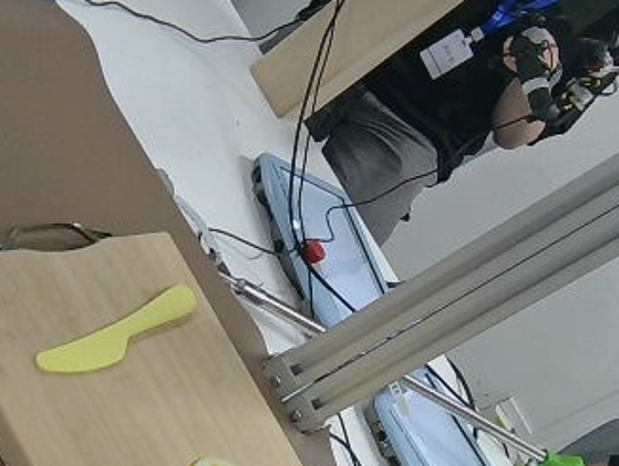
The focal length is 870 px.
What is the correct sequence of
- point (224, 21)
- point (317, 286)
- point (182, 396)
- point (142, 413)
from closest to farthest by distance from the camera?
point (142, 413) < point (182, 396) < point (317, 286) < point (224, 21)

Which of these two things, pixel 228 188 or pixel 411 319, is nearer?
pixel 411 319

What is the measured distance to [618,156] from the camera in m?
0.595

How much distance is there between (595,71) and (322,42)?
381 millimetres

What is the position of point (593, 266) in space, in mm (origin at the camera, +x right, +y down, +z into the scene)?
(197, 23, 603)

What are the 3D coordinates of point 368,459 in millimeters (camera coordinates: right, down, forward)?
(68, 263, 998)

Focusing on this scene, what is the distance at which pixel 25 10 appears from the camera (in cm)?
73.5

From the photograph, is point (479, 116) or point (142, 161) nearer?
point (142, 161)

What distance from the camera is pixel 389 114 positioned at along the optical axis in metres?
1.638

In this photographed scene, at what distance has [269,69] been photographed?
1365 millimetres

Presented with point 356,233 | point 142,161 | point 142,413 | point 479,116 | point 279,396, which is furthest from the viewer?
point 479,116

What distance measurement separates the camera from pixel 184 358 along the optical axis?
0.609 meters

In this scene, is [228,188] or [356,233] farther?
[356,233]

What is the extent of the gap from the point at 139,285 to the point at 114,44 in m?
0.525

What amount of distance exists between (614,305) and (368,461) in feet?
5.467

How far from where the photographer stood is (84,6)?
105.4 centimetres

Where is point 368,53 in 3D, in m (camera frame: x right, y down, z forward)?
(0.087, -0.262, 1.317)

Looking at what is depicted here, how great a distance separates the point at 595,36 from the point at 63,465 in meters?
0.979

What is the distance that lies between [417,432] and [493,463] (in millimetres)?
260

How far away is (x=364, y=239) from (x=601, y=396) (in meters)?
1.516

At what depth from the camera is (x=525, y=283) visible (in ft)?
2.029

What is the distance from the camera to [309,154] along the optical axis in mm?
1395

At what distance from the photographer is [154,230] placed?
705 millimetres
